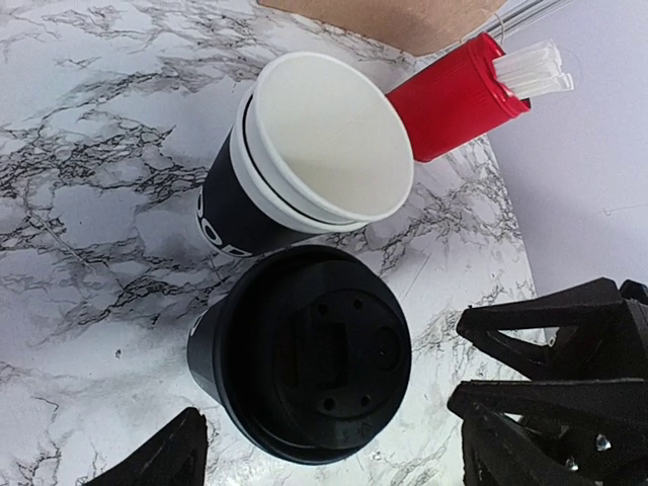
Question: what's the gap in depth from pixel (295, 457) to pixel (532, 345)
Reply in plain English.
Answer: Around 39 mm deeper.

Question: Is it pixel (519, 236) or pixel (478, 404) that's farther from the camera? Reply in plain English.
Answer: Pixel (519, 236) is farther.

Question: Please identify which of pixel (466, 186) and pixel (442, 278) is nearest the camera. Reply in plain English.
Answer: The nearer one is pixel (442, 278).

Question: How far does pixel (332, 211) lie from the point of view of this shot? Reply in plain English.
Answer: Approximately 127 mm.

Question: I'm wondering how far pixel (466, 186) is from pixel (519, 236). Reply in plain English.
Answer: My estimate is 202 mm.

